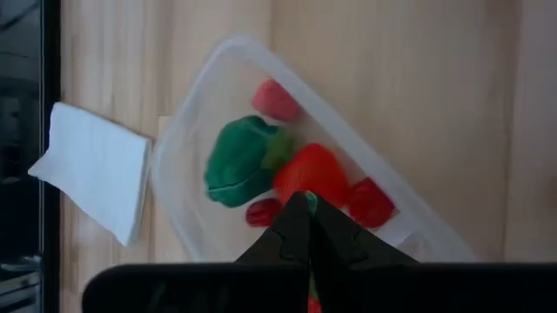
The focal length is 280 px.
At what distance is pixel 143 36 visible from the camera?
0.293 meters

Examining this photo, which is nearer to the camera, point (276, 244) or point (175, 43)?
point (276, 244)

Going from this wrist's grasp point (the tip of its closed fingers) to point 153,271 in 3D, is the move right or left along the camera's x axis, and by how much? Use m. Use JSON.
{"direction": "left", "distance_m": 0.026}

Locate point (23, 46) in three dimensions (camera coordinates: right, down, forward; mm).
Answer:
(-382, -168, 416)

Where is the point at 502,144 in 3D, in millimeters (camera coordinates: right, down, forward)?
(106, -7, 133)

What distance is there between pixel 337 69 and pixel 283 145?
0.198 ft

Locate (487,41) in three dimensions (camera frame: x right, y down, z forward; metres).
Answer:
(0.101, -0.058, 0.136)

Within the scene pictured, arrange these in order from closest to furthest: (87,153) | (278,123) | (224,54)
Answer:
(278,123)
(224,54)
(87,153)

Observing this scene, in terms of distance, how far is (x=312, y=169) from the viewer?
6.06 inches

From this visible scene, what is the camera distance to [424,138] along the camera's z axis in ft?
0.496

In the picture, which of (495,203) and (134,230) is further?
(134,230)

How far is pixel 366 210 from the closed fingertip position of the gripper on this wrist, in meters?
0.061

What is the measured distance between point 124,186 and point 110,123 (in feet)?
0.258

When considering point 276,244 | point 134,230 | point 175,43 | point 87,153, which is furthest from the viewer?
point 87,153

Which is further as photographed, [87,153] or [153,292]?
[87,153]

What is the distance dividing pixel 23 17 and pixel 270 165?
0.501 meters

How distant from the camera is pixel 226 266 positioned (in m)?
0.036

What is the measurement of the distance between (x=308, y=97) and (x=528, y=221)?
132mm

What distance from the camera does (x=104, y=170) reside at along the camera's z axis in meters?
0.320

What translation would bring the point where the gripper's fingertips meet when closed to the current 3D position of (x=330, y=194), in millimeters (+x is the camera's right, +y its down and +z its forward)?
(17, 0, 45)

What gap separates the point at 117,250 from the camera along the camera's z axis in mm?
318

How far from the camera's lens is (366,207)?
0.156 metres

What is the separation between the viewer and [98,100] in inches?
13.54

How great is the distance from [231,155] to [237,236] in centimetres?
8.6

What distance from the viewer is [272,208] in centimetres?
18.8

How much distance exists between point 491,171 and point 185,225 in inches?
9.04

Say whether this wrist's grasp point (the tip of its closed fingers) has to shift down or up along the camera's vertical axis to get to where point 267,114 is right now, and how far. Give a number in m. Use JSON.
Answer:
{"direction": "up", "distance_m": 0.047}
